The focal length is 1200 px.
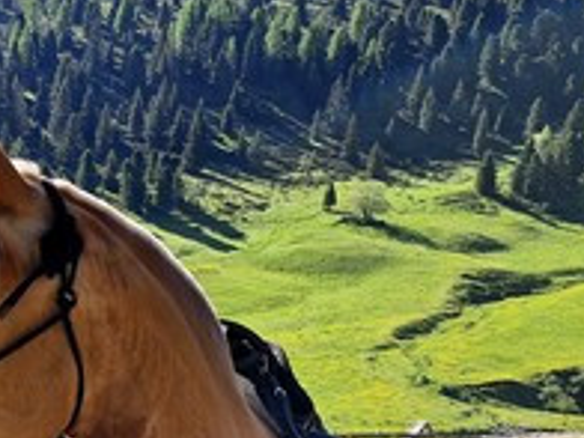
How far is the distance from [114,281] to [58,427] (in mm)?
452

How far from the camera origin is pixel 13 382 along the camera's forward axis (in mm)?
3201

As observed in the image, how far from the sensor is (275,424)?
13.7ft

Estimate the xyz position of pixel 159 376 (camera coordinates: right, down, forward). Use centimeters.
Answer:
(-39, 46, 347)

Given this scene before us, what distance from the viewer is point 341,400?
244ft

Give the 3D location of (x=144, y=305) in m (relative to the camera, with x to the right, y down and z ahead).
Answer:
(-0.44, 0.26, 3.51)

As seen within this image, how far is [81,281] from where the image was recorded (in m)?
3.34

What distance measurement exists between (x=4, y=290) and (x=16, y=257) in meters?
0.10

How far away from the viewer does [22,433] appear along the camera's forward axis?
3243mm

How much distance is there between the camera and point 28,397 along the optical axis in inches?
127

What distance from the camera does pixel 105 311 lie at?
134 inches

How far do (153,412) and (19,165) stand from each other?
0.83 meters

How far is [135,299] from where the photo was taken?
11.5 ft

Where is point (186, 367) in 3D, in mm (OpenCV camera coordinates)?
(-318, 443, 3529)

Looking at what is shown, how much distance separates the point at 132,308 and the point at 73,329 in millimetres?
223

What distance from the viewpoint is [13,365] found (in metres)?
3.20
